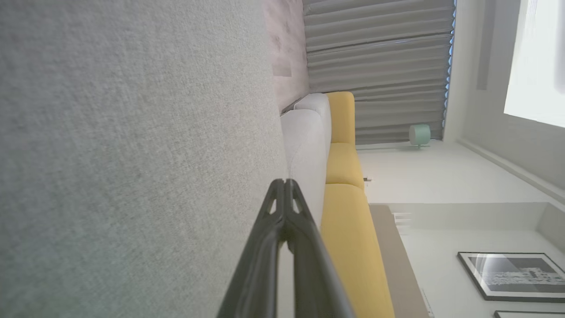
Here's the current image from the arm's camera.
Find the depth of the spot at pixel column 315, row 16. [m] Digits only.
3.1
Which has the larger distance to the camera, the spot at pixel column 139, row 101 or the spot at pixel column 422, row 95?
spot at pixel column 422, row 95
Depth comparison between the spot at pixel column 415, row 295 and the spot at pixel column 426, row 37: which is farther?
spot at pixel column 426, row 37
Which sits further from the lens, the spot at pixel column 478, row 234 or the spot at pixel column 265, row 275?
spot at pixel column 478, row 234
Give the 3D distance separating the spot at pixel column 422, row 95 and the spot at pixel column 139, row 101. [m] Digits only.
3.9
Estimate the distance that separates the spot at pixel column 315, row 16 and the spot at pixel column 265, row 275. [m] Digits only.
3.9
